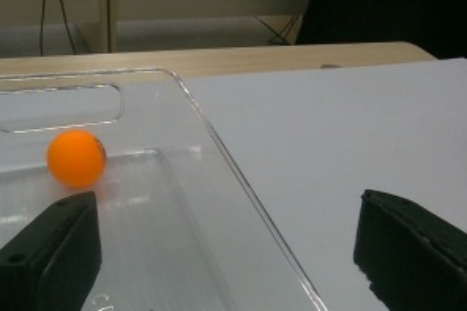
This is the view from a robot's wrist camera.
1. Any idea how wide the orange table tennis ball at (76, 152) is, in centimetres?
about 3.7 cm
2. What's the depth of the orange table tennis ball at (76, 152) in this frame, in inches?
about 9.0 in
